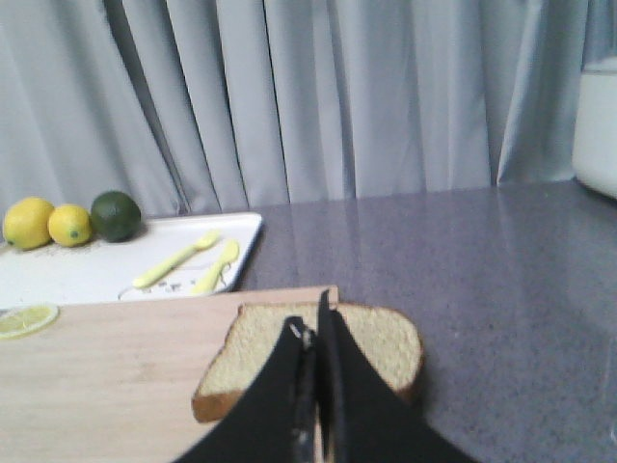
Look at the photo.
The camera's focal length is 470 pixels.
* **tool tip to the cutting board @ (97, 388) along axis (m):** 0.176
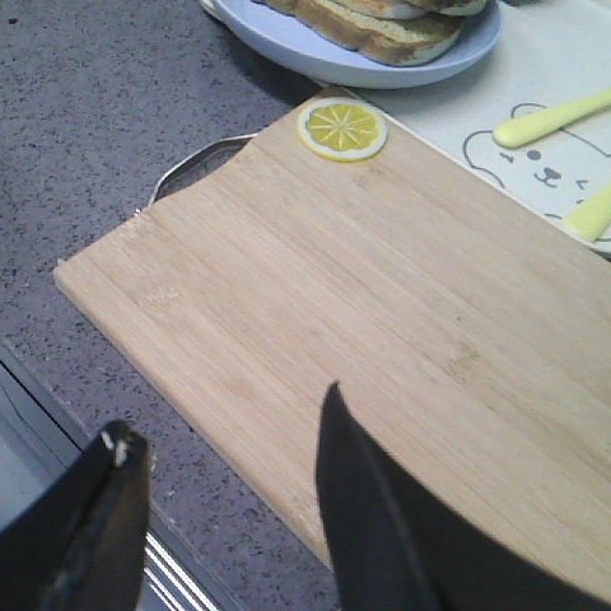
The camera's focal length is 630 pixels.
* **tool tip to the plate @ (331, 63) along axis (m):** 0.329
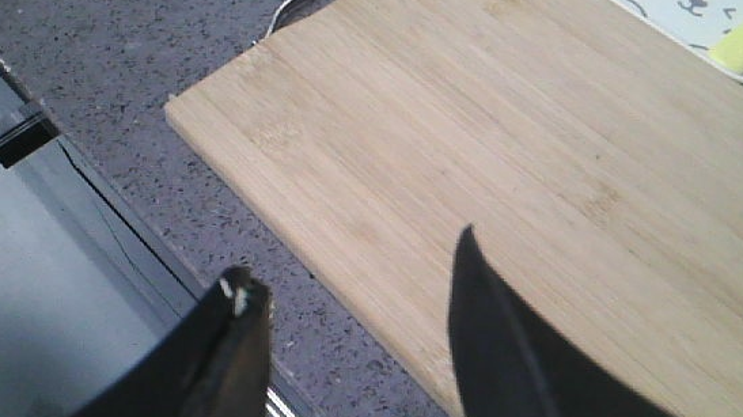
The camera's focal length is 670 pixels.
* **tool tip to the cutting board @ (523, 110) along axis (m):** 0.235
